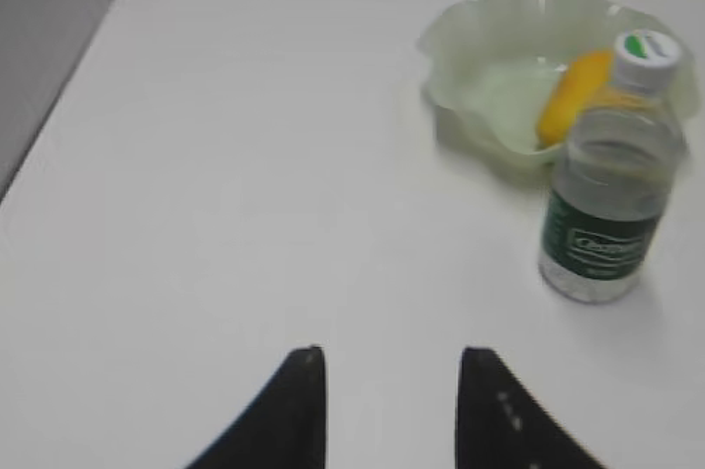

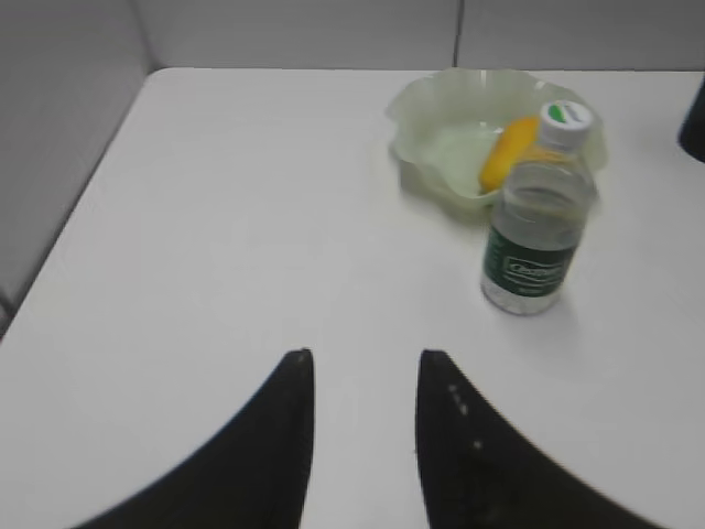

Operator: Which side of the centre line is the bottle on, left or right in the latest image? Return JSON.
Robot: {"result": "right"}
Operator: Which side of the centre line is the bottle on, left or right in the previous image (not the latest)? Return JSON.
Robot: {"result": "right"}
